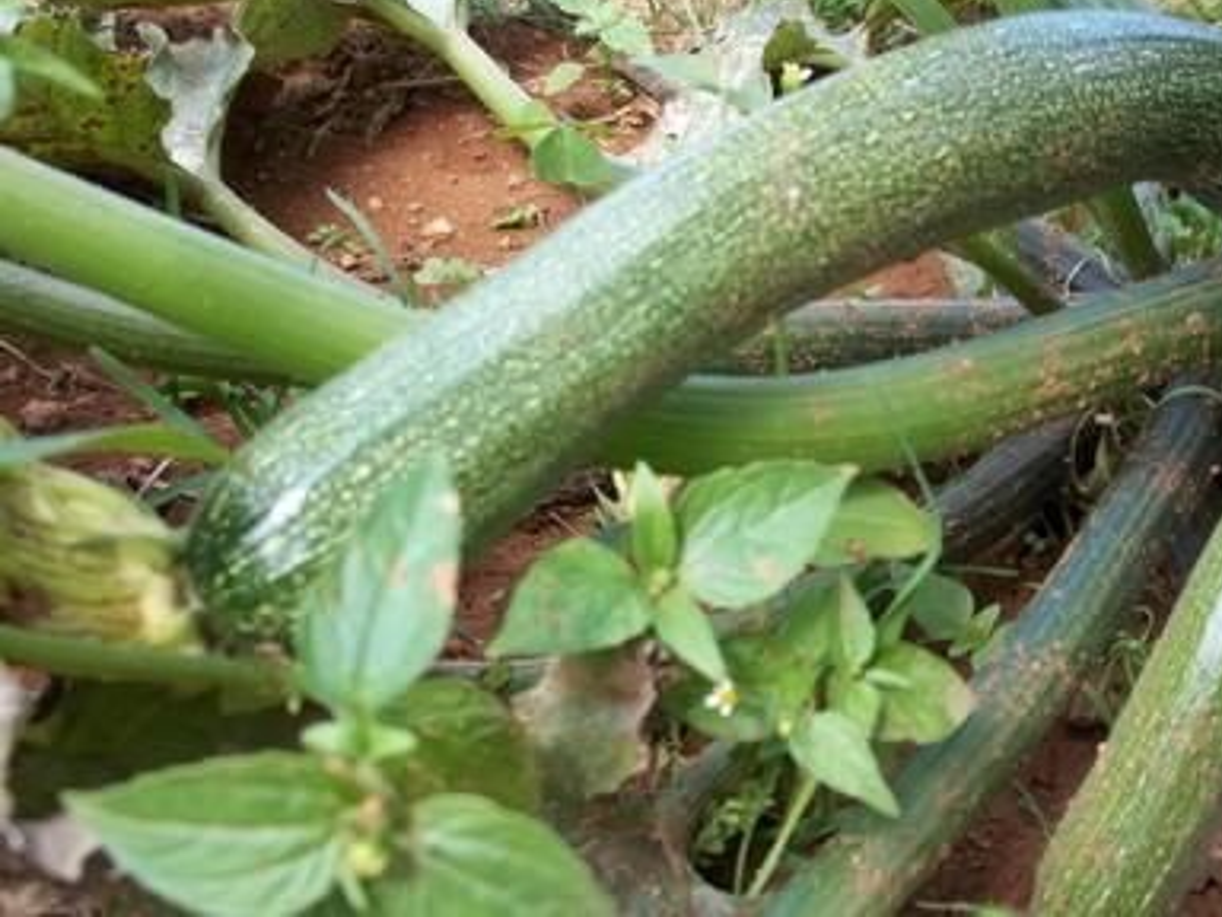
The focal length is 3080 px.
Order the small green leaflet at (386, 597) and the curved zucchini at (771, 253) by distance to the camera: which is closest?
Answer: The small green leaflet
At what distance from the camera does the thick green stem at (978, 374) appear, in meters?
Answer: About 0.853 m
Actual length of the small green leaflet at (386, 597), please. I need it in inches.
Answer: About 2.2 in
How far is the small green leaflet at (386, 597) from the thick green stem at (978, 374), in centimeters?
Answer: About 25.9 cm
